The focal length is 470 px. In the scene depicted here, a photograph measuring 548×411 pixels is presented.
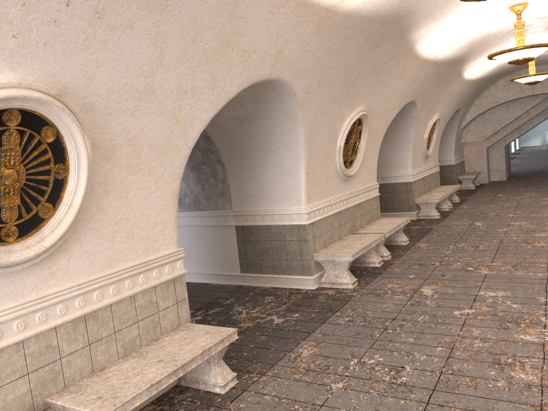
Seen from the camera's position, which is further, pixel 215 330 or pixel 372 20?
pixel 372 20

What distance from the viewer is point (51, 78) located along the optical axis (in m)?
3.03

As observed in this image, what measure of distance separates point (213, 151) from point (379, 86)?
3065 mm

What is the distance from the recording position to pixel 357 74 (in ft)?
22.9

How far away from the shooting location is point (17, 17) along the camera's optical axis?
2.66 metres

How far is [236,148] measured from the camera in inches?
281

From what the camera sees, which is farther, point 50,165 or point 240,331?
point 240,331

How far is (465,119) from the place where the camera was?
17.2m

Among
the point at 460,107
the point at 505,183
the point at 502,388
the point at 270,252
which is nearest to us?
the point at 502,388

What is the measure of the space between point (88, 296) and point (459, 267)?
565 cm

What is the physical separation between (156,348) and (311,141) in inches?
150

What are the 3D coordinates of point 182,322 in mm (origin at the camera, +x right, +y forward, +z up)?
(-879, 4571, -1126)

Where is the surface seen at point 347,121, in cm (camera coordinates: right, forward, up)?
(118, 761, 134)

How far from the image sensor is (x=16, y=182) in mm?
3062

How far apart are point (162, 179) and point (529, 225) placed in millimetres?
8496

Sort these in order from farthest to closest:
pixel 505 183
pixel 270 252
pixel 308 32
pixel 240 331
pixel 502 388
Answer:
1. pixel 505 183
2. pixel 270 252
3. pixel 240 331
4. pixel 308 32
5. pixel 502 388

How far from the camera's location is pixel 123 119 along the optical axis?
12.1 ft

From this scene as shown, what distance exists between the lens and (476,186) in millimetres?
18030

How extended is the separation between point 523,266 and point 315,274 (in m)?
3.06

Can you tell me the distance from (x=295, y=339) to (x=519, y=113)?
610 inches

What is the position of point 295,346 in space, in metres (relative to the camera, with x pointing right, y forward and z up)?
(0.22, 5.01, -1.49)

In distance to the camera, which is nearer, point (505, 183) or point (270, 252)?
point (270, 252)

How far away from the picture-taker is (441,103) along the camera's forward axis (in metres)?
12.8
